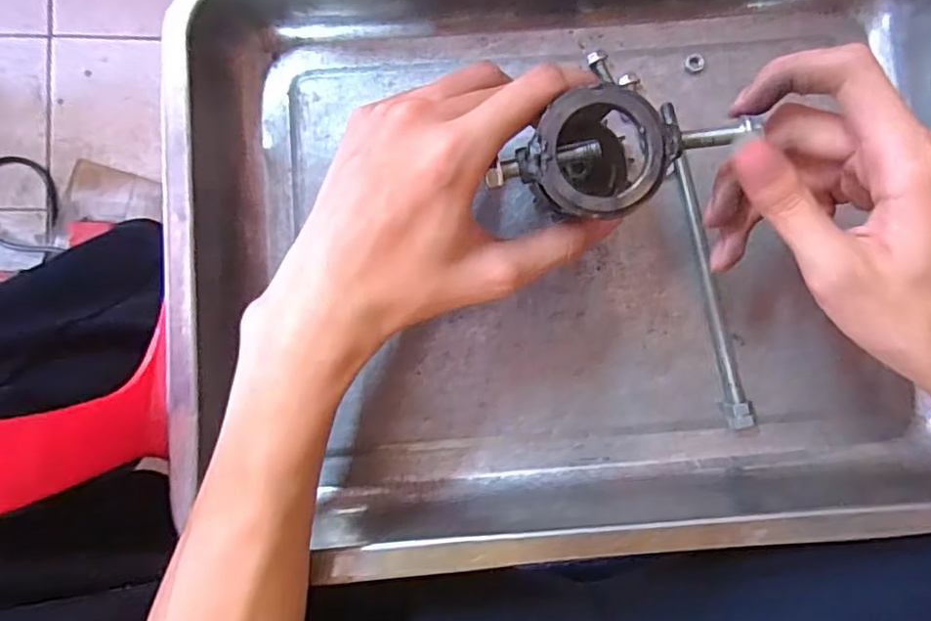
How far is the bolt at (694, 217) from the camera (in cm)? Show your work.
Edges: (669, 102), (739, 429)
Physical span ~ 17.6 cm
Apparent span = sqrt((739 - 669)**2 + (429 - 102)**2) = 334 px
Focal length ~ 610 px
Depth = focal length * physical span / apparent span = 610 * 17.6 / 334 = 32.1 cm
